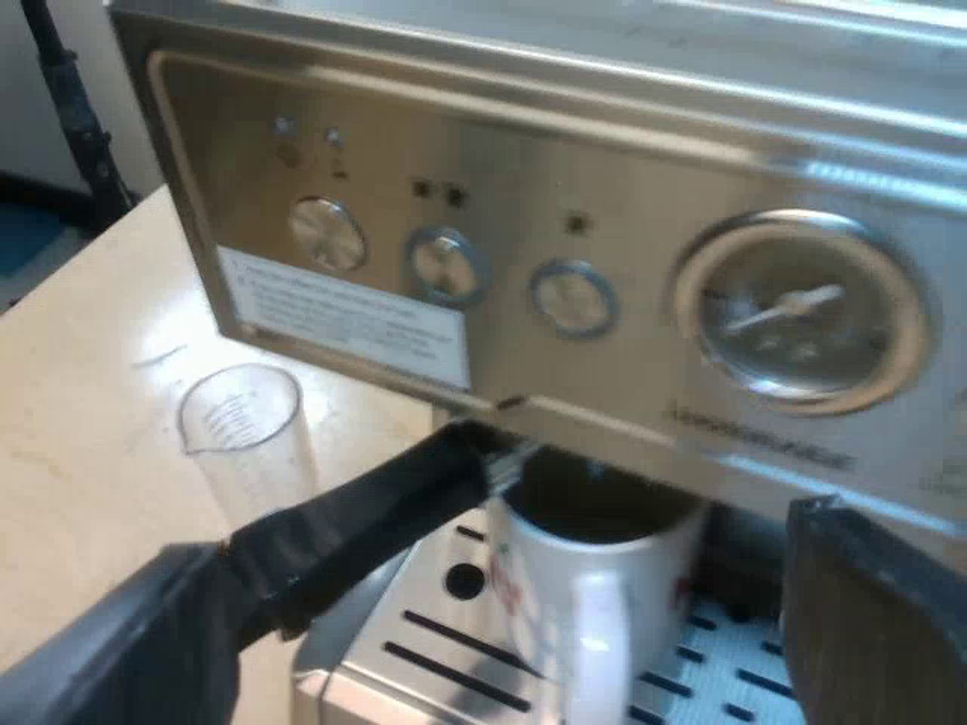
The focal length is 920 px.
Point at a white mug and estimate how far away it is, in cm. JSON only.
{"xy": [590, 589], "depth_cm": 29.6}
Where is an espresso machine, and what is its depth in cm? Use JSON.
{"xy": [605, 182], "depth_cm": 16.9}
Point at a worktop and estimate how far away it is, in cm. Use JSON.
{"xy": [91, 378], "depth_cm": 57.5}
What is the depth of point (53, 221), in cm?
165.7
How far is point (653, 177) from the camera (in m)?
0.164
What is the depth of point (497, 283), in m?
0.197
